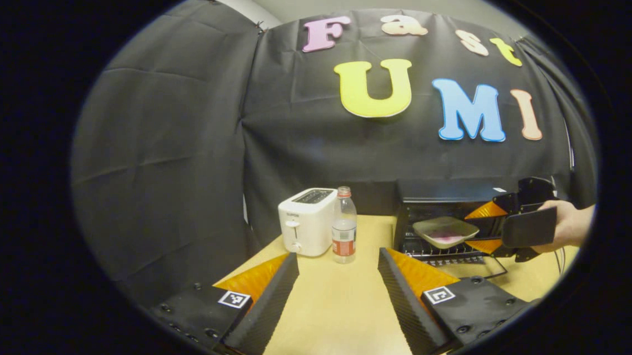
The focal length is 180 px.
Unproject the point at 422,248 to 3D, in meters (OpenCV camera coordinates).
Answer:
(0.294, 0.232, 0.400)

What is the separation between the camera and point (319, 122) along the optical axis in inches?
29.59

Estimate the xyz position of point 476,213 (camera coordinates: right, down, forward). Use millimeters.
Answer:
(362, 97, 274)

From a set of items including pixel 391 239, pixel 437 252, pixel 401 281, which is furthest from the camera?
pixel 391 239

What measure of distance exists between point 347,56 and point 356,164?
0.63 meters

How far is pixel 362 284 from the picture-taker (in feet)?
1.16

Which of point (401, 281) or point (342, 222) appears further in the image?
point (342, 222)

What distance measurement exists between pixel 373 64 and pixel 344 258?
0.91 metres

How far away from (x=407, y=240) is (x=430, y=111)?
59.6 centimetres

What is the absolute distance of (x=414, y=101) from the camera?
60.7cm

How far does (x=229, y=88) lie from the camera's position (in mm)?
727

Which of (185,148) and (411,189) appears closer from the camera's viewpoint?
(411,189)

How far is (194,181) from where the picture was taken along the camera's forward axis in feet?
2.08

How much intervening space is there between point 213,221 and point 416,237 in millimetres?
818

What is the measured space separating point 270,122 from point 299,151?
22.5 centimetres

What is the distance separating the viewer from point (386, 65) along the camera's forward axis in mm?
622

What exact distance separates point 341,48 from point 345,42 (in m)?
0.06

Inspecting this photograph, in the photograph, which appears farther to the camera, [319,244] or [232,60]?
[232,60]

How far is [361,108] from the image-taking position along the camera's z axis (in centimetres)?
68.5

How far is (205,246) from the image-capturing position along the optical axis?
0.65m

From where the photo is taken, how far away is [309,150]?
31.14 inches

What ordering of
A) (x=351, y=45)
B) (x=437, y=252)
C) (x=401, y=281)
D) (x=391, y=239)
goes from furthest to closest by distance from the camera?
1. (x=351, y=45)
2. (x=391, y=239)
3. (x=437, y=252)
4. (x=401, y=281)

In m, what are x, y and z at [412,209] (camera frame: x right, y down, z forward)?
(0.226, 0.088, 0.369)
